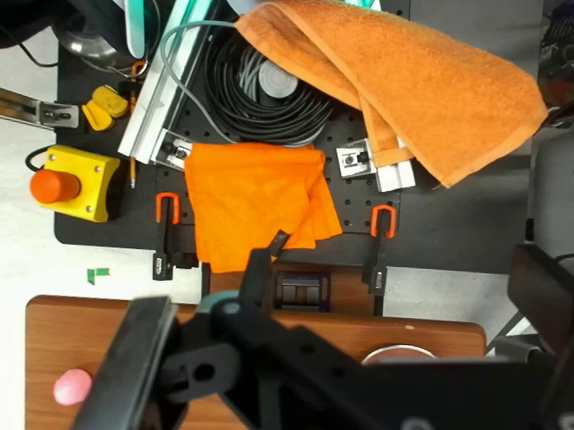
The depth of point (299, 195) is fifty centimetres.
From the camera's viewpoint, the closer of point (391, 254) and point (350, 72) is point (350, 72).
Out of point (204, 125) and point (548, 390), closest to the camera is point (548, 390).
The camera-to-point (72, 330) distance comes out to sixty centimetres.
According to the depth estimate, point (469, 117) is forty-two centimetres from the camera.
